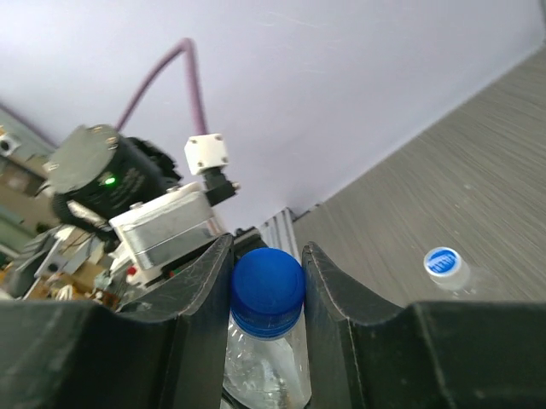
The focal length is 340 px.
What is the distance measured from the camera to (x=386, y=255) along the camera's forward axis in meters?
0.598

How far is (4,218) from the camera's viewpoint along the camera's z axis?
438.0cm

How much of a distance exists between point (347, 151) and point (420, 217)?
11.57 inches

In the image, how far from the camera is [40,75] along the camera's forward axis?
683mm

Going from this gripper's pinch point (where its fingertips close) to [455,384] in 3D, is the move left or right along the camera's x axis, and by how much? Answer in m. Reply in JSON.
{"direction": "right", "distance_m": 0.020}

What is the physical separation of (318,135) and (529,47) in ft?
1.638

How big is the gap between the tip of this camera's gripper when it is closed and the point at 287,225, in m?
0.713

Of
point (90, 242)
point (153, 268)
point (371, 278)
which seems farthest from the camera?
point (90, 242)

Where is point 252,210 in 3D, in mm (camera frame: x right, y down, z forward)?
(-58, 18, 912)

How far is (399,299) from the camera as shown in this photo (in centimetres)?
52.6

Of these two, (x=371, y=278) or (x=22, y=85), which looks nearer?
(x=371, y=278)

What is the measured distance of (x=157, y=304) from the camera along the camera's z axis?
2.88 inches

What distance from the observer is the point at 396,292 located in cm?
53.8

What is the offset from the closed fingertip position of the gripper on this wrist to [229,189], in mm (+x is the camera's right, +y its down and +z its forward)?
(-21, -26, 25)

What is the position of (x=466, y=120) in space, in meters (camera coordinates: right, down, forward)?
(0.395, -0.172, 0.682)

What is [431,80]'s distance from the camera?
757 millimetres

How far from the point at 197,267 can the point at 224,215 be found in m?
0.817

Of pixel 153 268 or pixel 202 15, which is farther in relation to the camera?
pixel 202 15

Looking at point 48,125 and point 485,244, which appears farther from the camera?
point 48,125

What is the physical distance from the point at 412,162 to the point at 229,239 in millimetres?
657

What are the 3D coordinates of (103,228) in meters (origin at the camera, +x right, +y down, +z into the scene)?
(-0.126, 0.018, 0.246)

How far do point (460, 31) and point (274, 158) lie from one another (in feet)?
1.607

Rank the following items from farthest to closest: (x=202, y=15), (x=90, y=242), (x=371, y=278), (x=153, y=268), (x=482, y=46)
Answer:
(x=90, y=242) → (x=482, y=46) → (x=202, y=15) → (x=371, y=278) → (x=153, y=268)

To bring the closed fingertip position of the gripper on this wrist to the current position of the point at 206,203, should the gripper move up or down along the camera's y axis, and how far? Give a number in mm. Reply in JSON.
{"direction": "up", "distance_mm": 18}

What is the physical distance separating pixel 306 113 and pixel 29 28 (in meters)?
0.578

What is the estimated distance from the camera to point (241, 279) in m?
0.124

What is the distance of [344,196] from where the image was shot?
0.787 meters
